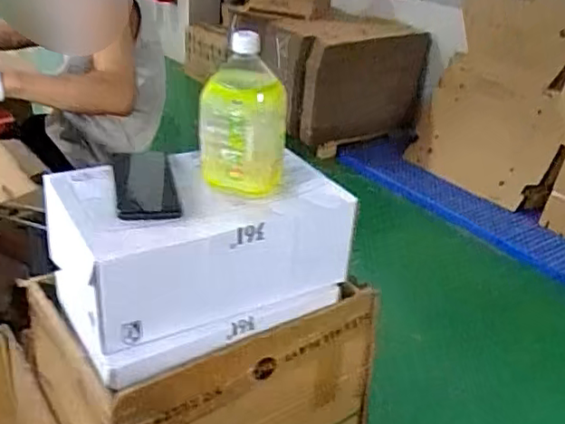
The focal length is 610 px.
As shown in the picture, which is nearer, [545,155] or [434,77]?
[545,155]

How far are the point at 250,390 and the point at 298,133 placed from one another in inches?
75.96

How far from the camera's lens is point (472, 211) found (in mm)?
2542

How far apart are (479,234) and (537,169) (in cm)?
35.4

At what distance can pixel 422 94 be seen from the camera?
9.125 ft

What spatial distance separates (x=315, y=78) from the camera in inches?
96.57

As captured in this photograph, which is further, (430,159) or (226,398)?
(430,159)

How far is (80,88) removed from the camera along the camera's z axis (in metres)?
1.076

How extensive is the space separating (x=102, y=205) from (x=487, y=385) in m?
1.777

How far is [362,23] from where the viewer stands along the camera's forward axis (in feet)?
8.239

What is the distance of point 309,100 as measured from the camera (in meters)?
2.454

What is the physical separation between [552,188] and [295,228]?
1993 mm

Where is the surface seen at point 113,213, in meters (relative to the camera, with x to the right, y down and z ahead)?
(-0.202, 0.002, 0.714)

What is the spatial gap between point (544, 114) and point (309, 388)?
6.366 feet

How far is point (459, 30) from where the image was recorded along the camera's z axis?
2.266 meters

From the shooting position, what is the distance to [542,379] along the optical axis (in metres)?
2.080

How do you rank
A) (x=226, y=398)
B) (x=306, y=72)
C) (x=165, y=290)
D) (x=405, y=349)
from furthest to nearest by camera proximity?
(x=306, y=72), (x=405, y=349), (x=226, y=398), (x=165, y=290)

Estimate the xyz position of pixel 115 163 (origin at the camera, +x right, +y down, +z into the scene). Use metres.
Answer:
(-0.218, -0.063, 0.781)

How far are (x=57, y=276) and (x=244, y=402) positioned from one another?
12.02 inches

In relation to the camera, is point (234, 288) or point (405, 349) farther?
point (405, 349)

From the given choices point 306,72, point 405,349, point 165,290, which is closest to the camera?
point 165,290

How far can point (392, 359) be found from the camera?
214.2 centimetres

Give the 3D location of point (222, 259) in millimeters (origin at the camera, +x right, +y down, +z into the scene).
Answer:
(-69, 54, 691)
